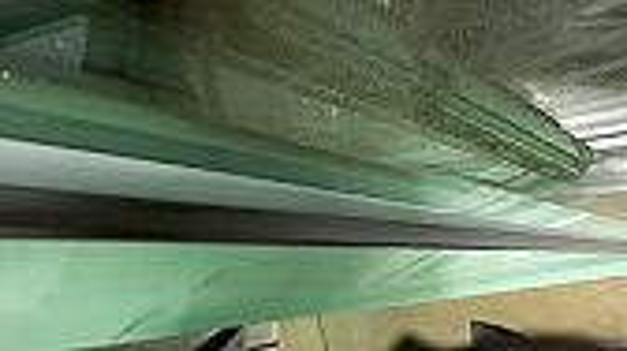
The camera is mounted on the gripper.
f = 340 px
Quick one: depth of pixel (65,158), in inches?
The depth is 3.6 inches.
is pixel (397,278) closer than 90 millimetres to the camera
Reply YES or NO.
NO
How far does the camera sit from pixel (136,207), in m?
It's roughly 0.100 metres from the lens.
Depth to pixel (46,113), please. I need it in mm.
Pixel (46,113) sits about 93 millimetres away.
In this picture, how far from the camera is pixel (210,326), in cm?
About 11.9 centimetres from the camera.
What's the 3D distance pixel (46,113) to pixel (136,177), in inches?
Somewhere around 1.1 inches.
